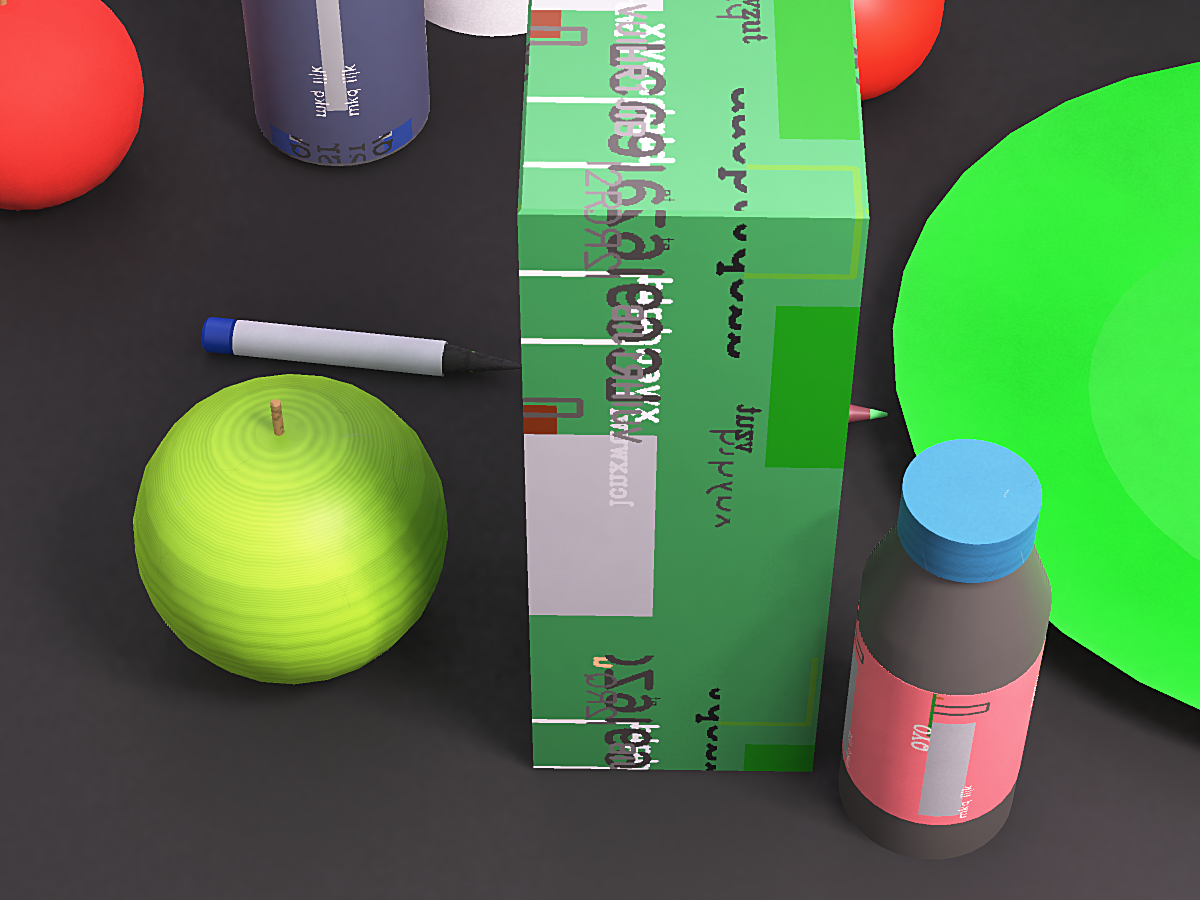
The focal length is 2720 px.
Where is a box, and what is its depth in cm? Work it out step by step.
Location: (686, 372)
Endpoints: (522, 386), (851, 386)
Span in pixels = 851 − 522 = 329 px
Real span ≈ 6.9 cm
Distance from the camera = focal length × real span / span in pixels = 2720 × 6.9 / 329 = 57.0 cm
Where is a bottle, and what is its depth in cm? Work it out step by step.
Location: (946, 654)
Endpoints: (855, 637), (1040, 661)
Span in pixels = √((1040 − 855)² + (661 − 637)²) = 187 px
Real span ≈ 4.2 cm
Distance from the camera = focal length × real span / span in pixels = 2720 × 4.2 / 187 = 61.1 cm
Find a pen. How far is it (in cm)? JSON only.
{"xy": [344, 348], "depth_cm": 75.6}
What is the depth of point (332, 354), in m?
0.76
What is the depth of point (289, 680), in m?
0.67
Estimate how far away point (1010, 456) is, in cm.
59.3
